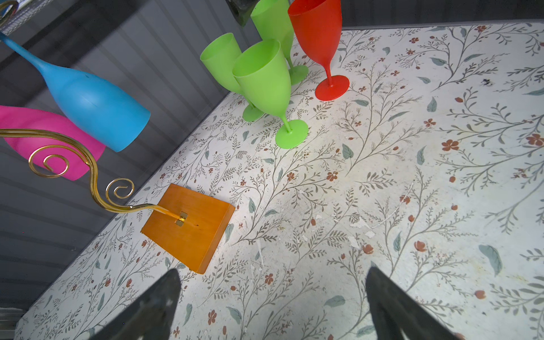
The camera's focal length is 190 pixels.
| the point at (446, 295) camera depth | 19.7 centimetres |
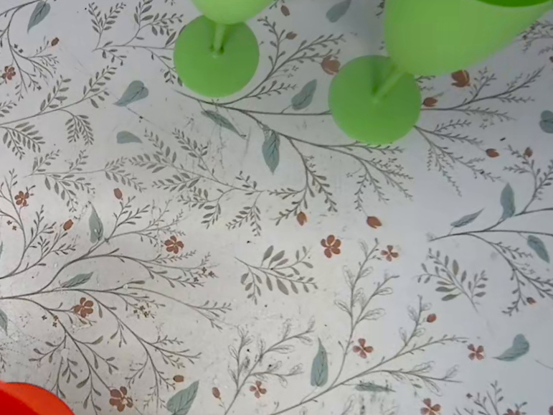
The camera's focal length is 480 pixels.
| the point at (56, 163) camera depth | 39.8 centimetres |
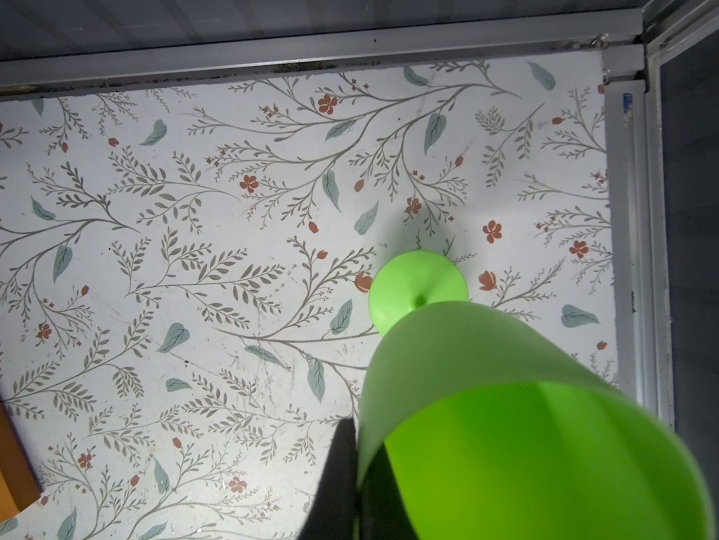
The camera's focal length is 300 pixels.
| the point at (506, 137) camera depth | 24.9 centimetres |
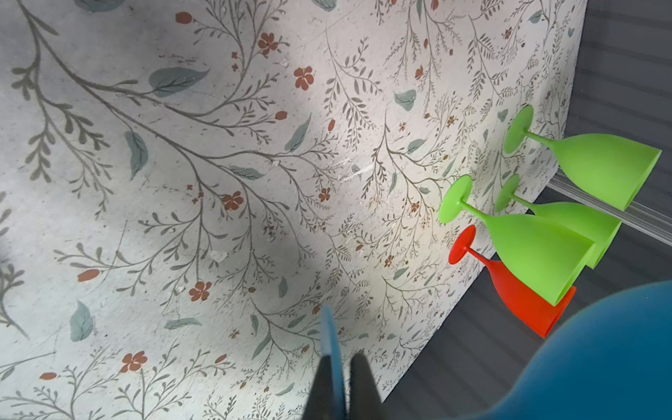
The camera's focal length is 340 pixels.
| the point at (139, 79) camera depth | 17.1 centimetres |
